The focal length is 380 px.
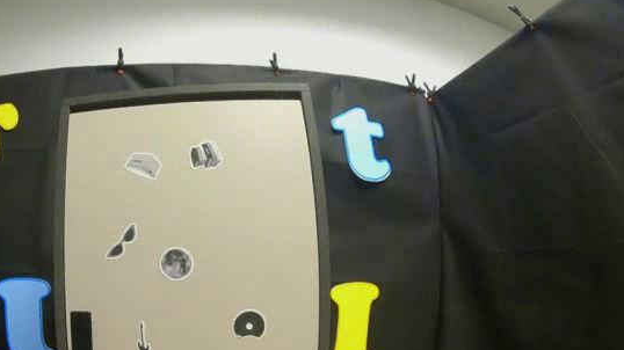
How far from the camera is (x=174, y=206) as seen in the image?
0.482 metres

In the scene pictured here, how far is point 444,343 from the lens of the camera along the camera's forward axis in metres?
1.061

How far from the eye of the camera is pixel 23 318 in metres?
0.653

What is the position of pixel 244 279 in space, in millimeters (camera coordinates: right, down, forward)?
(-86, 157, 468)

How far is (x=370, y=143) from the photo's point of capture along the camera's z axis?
1228mm

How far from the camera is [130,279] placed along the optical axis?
1.415 ft

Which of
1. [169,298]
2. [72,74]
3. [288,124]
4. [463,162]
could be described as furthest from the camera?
[463,162]

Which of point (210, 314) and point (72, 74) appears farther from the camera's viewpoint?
point (72, 74)

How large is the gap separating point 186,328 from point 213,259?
114 millimetres

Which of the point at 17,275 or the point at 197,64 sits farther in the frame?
the point at 197,64

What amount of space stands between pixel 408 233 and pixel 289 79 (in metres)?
0.675

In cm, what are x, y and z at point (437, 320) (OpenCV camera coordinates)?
(45.7, 49.5, 111.2)

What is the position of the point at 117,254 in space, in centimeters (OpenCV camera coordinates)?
(-26.0, 12.0, 43.9)

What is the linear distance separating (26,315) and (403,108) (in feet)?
4.710

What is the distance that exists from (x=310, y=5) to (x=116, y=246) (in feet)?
5.680

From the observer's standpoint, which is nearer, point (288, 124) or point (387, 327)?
point (288, 124)

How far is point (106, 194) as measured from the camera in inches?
18.28

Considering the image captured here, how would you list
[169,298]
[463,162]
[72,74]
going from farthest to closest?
[463,162] → [72,74] → [169,298]

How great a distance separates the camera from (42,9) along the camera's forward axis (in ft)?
4.376

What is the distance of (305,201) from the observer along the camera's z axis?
1.714 feet

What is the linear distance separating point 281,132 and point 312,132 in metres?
0.047

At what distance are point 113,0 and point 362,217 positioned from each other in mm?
1584

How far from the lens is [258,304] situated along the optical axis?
1.514ft
